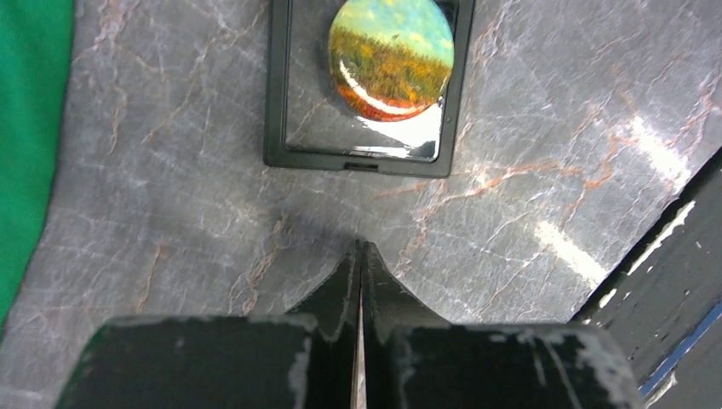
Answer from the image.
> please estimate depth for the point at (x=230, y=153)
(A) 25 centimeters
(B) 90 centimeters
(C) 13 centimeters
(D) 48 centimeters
C
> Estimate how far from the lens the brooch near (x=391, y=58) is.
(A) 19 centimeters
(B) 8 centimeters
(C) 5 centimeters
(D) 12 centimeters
D
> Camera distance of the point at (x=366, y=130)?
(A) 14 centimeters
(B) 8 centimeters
A
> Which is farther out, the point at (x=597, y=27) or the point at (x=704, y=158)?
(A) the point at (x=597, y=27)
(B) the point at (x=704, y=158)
B
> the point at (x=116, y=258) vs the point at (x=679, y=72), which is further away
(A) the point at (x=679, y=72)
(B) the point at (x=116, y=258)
A
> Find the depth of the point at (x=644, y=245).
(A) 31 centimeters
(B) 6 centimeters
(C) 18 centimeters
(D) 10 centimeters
C
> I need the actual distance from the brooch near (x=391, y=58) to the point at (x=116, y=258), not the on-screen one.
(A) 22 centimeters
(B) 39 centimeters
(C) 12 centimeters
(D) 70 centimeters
C
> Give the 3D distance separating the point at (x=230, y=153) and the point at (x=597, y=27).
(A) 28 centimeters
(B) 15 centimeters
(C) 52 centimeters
B
